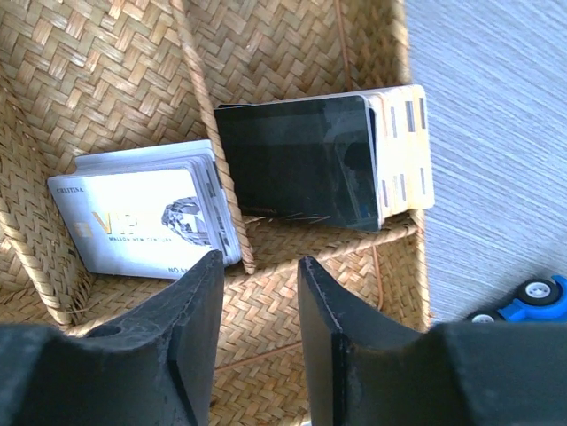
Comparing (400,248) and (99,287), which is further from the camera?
(400,248)

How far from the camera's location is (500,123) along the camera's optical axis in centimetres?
24.8

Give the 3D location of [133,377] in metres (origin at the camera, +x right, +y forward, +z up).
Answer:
(-0.021, 0.051, -0.023)

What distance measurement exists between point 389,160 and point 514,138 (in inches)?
5.84

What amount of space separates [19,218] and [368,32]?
6.85 inches

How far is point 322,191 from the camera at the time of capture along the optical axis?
169 millimetres

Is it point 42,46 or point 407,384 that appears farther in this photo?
point 42,46

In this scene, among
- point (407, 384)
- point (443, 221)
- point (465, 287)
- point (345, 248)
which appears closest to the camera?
point (407, 384)

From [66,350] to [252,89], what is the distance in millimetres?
180

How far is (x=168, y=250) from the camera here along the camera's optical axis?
17.3cm

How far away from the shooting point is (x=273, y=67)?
7.86 inches

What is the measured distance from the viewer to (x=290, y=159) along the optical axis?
0.559ft

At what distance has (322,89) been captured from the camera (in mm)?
210

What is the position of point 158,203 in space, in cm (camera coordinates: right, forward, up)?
(-5.4, 16.3, 0.4)

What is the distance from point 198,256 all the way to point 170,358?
0.10m

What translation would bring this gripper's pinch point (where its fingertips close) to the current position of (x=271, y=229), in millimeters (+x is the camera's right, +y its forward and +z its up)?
(3, 51, 9)

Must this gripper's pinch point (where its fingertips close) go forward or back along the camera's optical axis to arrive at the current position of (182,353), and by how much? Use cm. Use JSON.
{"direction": "back", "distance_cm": 7.2}

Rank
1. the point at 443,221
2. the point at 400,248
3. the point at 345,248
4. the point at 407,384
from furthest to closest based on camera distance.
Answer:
the point at 443,221 → the point at 400,248 → the point at 345,248 → the point at 407,384

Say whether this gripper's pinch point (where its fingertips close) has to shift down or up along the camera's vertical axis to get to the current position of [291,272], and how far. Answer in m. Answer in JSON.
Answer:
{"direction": "down", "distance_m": 0.021}

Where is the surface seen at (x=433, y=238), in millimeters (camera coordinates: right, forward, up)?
(104, 269, -18)

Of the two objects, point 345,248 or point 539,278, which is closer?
point 345,248

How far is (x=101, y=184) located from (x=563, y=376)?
6.81 inches

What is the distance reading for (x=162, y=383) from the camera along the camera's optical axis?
63 millimetres

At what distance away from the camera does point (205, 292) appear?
0.11 meters

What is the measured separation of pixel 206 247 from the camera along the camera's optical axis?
0.17 m

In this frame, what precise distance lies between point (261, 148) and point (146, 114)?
0.208ft

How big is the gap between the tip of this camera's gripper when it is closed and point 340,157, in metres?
0.05
